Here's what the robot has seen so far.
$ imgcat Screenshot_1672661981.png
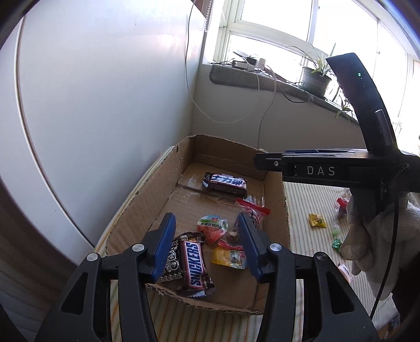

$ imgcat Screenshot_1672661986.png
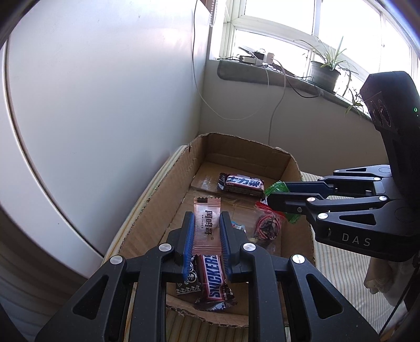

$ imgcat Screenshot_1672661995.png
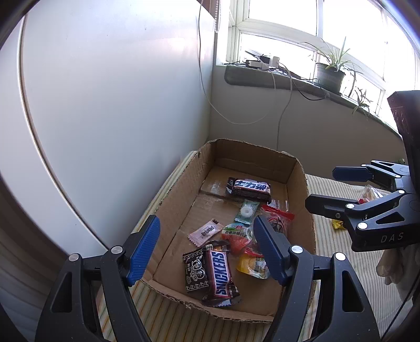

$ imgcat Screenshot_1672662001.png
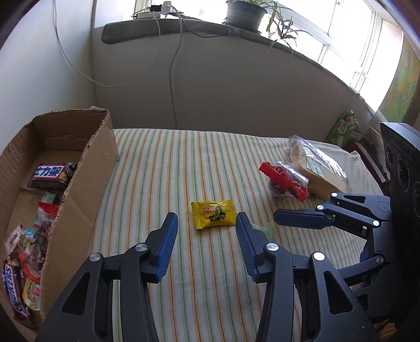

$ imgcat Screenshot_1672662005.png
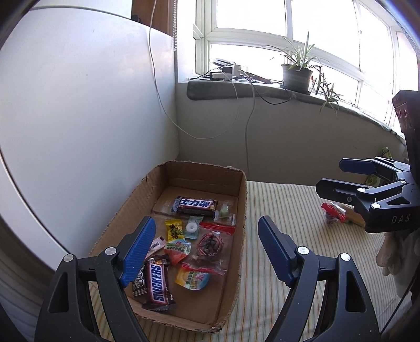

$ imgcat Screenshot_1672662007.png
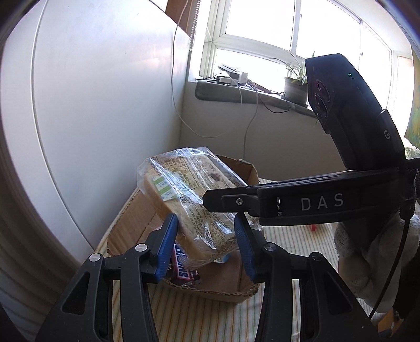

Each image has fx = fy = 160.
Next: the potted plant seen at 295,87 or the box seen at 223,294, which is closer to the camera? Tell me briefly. The nearer one is the box.
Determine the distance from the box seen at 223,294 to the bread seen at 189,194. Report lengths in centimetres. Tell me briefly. Approximately 9.8 cm.
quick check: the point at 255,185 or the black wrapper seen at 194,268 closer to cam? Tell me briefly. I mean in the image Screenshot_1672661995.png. The black wrapper seen at 194,268, it seems.
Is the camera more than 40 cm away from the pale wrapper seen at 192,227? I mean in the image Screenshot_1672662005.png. No.
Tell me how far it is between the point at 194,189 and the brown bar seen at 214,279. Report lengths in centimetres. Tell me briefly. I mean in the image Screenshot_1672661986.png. They're about 14.6 cm apart.
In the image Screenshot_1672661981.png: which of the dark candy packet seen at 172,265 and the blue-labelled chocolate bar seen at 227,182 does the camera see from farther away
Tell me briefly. The blue-labelled chocolate bar is the more distant one.
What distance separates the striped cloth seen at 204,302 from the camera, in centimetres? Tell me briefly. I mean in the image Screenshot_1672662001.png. 10.3 cm from the camera.
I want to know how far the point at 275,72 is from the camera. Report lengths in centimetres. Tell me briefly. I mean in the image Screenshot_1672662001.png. 47.0 cm.
